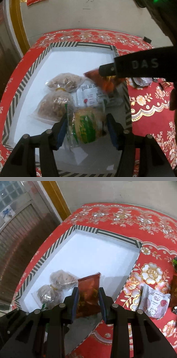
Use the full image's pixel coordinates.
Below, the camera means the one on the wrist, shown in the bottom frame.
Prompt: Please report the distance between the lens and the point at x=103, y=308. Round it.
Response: about 8 cm

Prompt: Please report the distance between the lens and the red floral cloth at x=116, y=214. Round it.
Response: about 29 cm

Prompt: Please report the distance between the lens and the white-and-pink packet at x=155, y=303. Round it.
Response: about 11 cm

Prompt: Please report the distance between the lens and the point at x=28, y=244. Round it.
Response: about 43 cm

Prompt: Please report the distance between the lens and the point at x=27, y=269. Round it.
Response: about 28 cm

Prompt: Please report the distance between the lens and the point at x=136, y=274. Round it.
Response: about 16 cm

